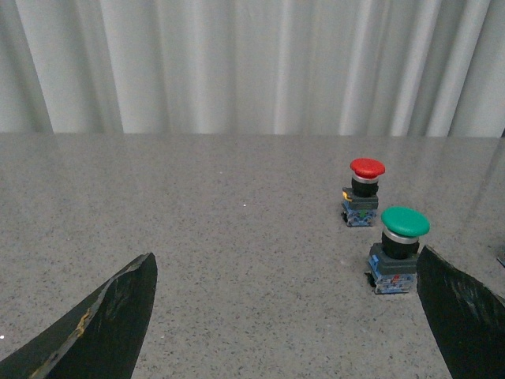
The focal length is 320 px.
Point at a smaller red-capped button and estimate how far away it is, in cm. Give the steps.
Position in the image: (368, 169)
Endpoints: (351, 168), (384, 168)
Size in the image = 384 - 351 = 33 px
Actual size ≈ 3.6 cm
Distance = focal length * actual size / size in the image = 320 * 3.6 / 33 = 34.9 cm
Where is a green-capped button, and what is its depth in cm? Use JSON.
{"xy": [405, 221], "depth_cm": 25.9}
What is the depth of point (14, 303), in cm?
27.3
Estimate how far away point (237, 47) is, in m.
0.604
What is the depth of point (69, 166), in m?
0.518
